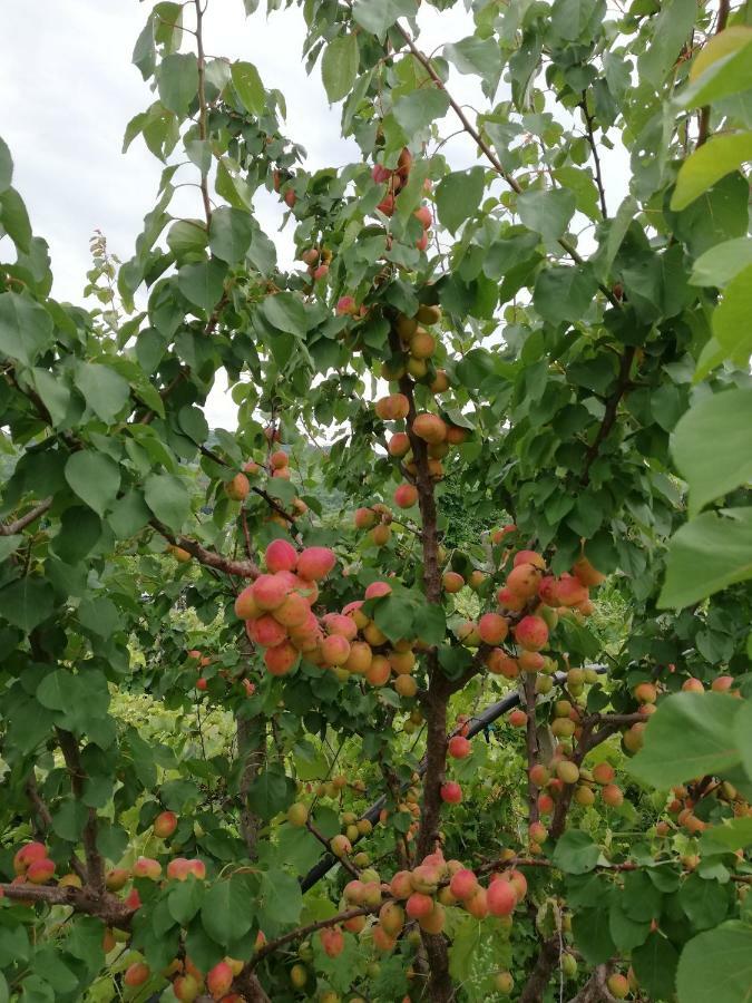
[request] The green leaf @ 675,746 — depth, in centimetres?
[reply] 56.4 centimetres.
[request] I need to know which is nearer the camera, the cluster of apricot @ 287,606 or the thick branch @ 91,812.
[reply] The cluster of apricot.
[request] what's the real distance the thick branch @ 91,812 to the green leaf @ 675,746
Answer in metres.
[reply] 0.909 metres.
